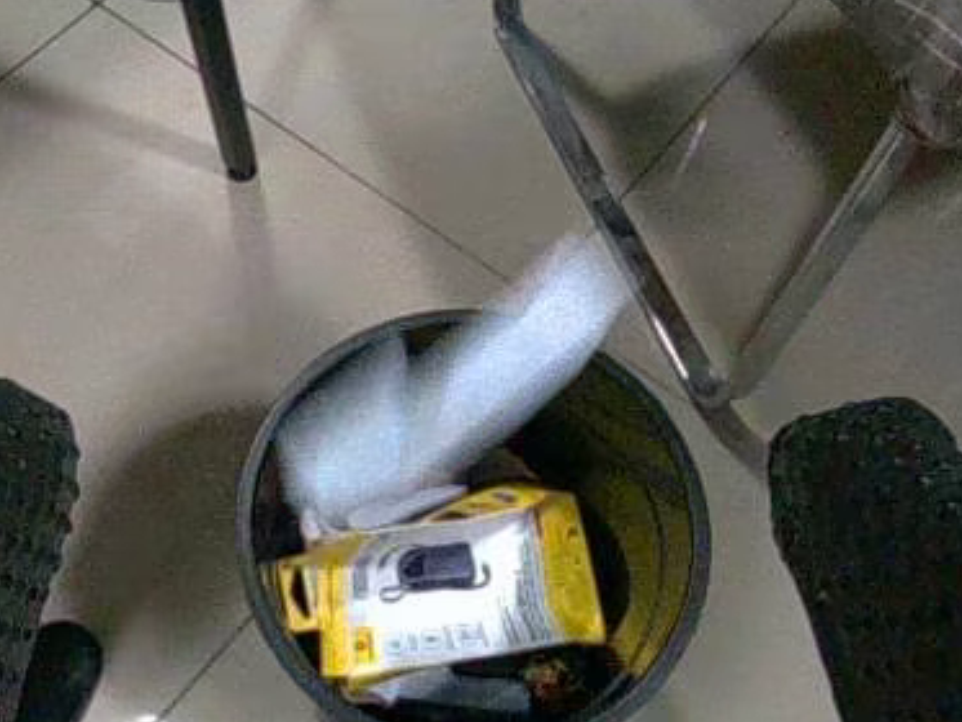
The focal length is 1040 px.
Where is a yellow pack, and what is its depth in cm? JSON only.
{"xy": [481, 578], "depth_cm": 59.8}
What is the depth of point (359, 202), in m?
0.905
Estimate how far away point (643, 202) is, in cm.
89.7
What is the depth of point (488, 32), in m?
0.978
